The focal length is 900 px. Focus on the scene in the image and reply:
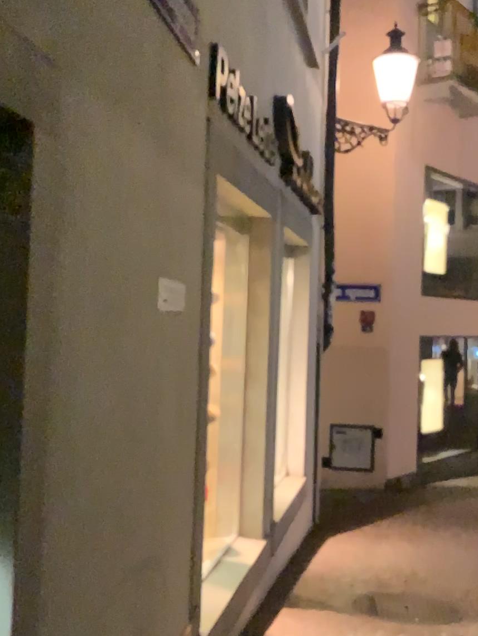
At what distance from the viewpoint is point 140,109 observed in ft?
8.43

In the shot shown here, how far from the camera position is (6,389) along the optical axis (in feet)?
5.92

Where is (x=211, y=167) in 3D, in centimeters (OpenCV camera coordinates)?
(-12, -64, 381)

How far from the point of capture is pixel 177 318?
124 inches

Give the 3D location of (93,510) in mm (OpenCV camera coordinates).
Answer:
(-370, 493, 2345)

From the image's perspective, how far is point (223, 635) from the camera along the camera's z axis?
13.6ft

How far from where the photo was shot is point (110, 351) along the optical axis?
2438 mm

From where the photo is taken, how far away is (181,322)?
10.6ft

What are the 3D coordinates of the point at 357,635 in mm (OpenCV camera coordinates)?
(599, 1603, 4538)

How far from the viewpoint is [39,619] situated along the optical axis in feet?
6.32

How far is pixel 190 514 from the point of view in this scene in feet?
11.5

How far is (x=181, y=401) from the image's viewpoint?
10.7 ft
